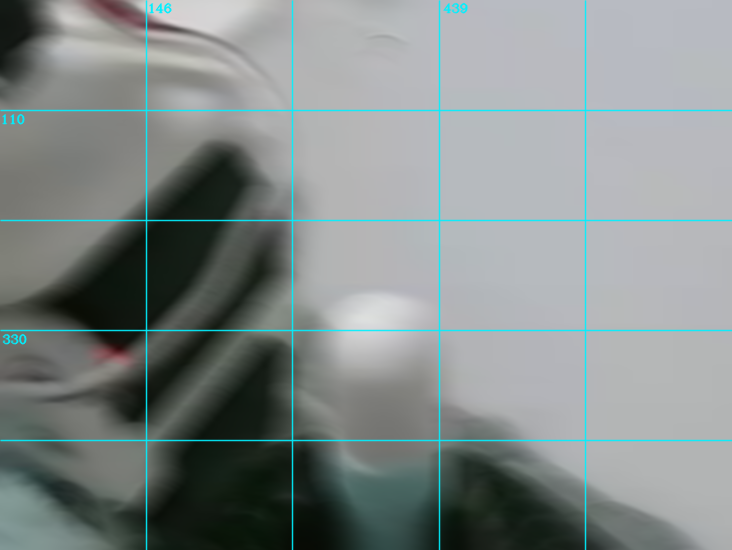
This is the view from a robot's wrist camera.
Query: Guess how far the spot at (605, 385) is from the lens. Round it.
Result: 53 cm
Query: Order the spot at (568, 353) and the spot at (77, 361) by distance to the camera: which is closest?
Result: The spot at (77, 361)
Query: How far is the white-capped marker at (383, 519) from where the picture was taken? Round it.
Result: 12 cm
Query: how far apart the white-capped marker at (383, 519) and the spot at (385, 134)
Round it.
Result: 51 cm
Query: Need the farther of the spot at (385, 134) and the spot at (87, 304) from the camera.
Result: The spot at (385, 134)
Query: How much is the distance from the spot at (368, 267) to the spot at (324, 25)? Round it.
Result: 14 cm
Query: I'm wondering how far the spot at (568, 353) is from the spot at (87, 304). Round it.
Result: 43 cm
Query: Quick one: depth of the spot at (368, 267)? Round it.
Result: 64 cm
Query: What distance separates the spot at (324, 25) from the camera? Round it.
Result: 65 cm
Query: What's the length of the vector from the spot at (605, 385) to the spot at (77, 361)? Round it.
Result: 43 cm
